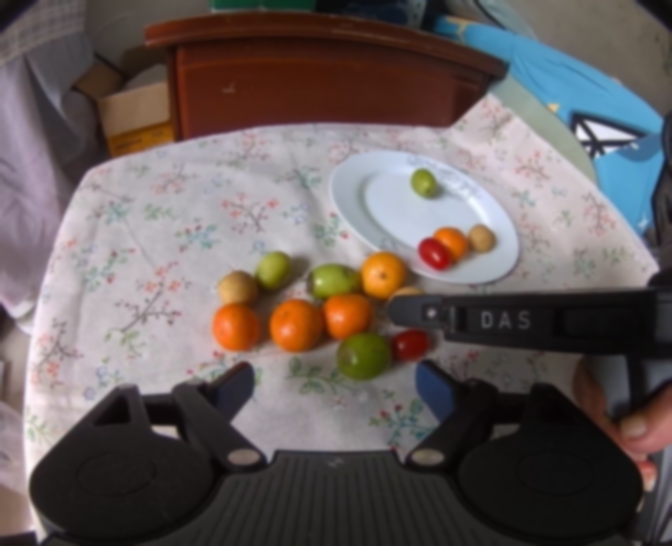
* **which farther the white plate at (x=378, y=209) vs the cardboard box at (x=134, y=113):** The cardboard box.
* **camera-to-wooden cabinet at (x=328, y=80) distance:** 0.326 m.
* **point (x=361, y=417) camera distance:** 0.174 m.
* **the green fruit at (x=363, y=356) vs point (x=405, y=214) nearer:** The green fruit at (x=363, y=356).
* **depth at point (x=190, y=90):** 0.280 m.
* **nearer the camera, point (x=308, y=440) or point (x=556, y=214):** Point (x=308, y=440).
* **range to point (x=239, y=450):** 0.063 m.
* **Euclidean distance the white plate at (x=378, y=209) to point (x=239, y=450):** 0.261 m.
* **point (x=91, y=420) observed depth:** 0.064 m.
